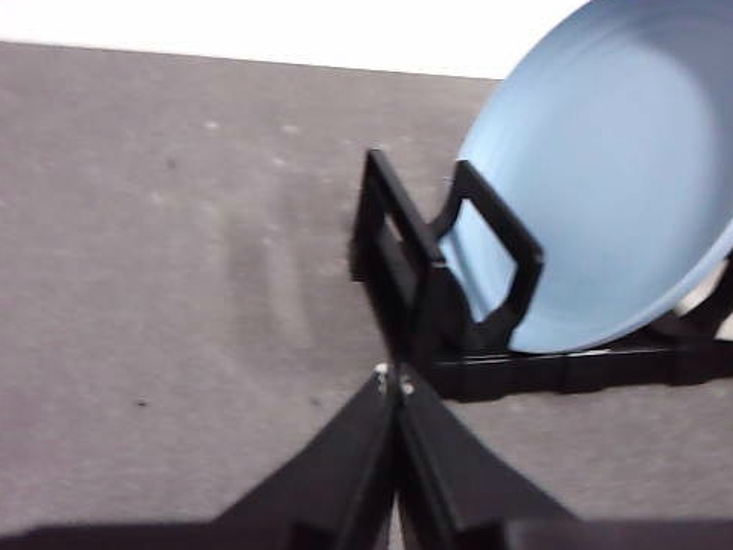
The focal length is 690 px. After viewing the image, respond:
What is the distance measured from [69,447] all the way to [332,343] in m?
0.129

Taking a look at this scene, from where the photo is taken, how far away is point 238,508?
0.085 m

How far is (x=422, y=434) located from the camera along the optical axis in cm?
10.1

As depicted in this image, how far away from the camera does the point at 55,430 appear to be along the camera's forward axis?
28.6 cm

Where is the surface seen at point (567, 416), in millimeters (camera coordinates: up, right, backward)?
(-68, 96, -330)

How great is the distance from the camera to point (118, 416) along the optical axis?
0.970 ft

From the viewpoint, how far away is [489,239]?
40.3cm

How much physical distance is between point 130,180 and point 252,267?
0.437 feet

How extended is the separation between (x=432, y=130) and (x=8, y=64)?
0.392 m

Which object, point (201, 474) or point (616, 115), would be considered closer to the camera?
point (201, 474)

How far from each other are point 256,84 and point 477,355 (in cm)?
45.6

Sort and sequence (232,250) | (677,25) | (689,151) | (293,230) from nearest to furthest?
(689,151), (677,25), (232,250), (293,230)

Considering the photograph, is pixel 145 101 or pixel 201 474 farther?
pixel 145 101

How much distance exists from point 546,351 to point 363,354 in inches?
3.56

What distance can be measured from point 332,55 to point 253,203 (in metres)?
0.370

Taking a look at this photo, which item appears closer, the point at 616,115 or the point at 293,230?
the point at 616,115

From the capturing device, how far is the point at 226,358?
0.336m

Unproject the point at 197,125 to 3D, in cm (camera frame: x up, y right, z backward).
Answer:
(12.4, -14.0, -57.8)

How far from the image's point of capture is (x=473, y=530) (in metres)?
0.067

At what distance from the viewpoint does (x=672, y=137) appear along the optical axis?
329mm

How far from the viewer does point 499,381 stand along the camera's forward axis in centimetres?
33.0

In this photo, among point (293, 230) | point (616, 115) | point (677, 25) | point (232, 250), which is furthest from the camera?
point (293, 230)

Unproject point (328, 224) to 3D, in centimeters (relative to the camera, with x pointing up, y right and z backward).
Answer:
(3.4, -2.5, -46.2)
